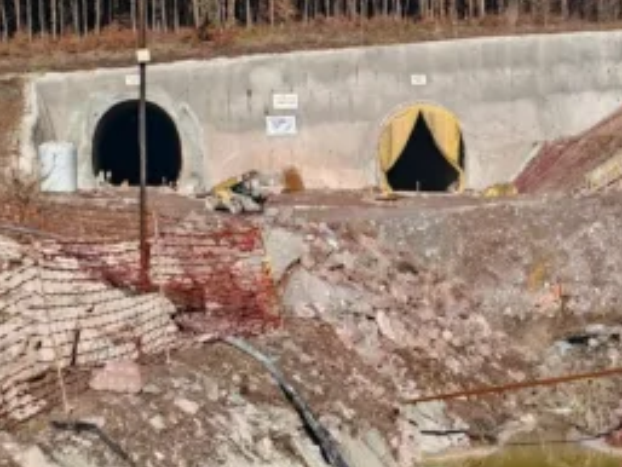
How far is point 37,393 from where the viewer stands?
16760 millimetres

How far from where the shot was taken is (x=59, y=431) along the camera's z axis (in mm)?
15422

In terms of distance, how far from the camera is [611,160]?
41.0m

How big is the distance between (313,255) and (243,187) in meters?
9.78

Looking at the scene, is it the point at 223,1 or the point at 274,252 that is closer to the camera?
the point at 274,252

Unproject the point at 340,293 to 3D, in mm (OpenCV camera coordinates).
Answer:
(649, 1347, 27113)

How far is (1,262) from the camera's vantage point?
22.9 metres

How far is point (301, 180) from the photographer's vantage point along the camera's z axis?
4924 centimetres

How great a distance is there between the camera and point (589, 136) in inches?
1838

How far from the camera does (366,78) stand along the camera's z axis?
4957 centimetres

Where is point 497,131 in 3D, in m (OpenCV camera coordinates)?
(7.42, -4.01, 49.04)

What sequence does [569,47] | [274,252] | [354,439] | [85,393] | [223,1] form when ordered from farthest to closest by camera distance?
[223,1], [569,47], [274,252], [354,439], [85,393]

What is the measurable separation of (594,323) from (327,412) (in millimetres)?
11271

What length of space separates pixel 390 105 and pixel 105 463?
1400 inches

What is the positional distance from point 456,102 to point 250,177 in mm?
10091

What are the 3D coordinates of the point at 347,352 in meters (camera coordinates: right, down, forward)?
(0.74, 2.40, 24.67)

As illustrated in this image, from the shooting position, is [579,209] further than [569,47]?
No

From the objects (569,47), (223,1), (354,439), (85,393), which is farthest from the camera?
(223,1)

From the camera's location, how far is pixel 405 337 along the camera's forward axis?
89.1 ft

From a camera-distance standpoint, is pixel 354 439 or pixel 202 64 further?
pixel 202 64

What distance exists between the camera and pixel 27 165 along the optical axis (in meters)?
47.6

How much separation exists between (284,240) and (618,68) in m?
24.6

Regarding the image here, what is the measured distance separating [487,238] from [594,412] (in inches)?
307
